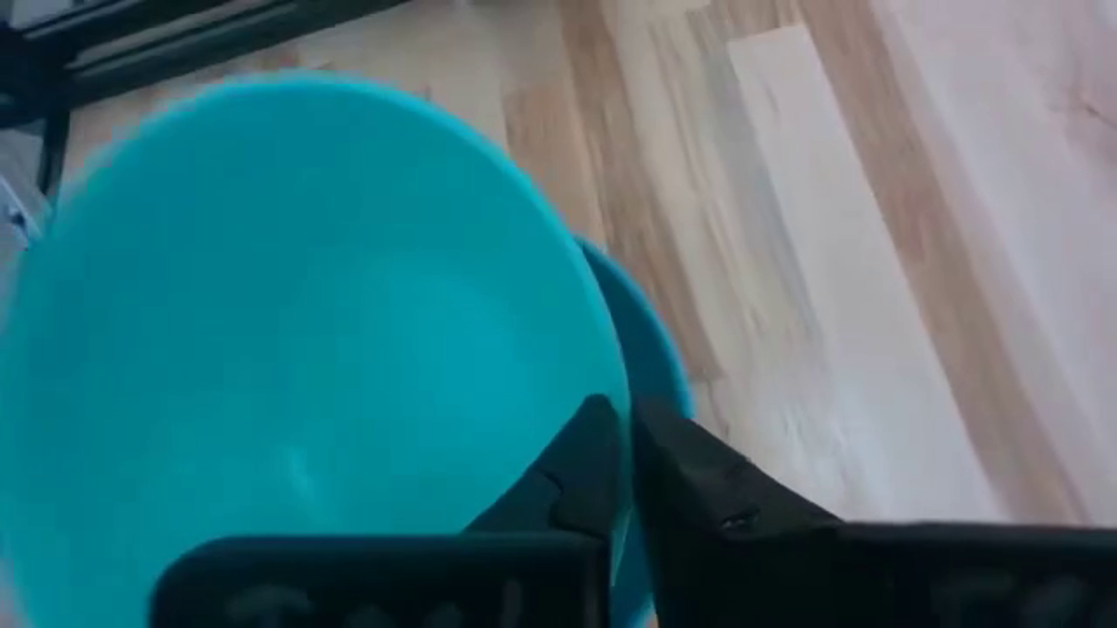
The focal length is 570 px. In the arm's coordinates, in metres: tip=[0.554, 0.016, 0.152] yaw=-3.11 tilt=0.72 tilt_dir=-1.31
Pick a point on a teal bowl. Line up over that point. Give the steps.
Teal bowl: pixel (308, 348)
Going straight down, the gripper lands at: (654, 471)
Gap right in the image: about -0.089 m
Gap up in the image: about 0.026 m
Image right, in the arm's axes = (cos(yaw), sin(yaw)) = (cos(-3.11), sin(-3.11)) = (-1.000, -0.032)
Image up, in the arm's axes = (-sin(yaw), cos(yaw)) = (0.032, -1.000)
Move = gap right * image right + gap up * image up = -0.089 * (-1.000, -0.032) + 0.026 * (0.032, -1.000) = (0.090, -0.023) m
New position = tip + move = (0.554, 0.016) + (0.090, -0.023) = (0.644, -0.007) m
Length of the move = sqrt(0.090^2 + (-0.023)^2) = 0.093 m
Already lined up (within 0.02 m)? 0.093 >= 0.02, so no
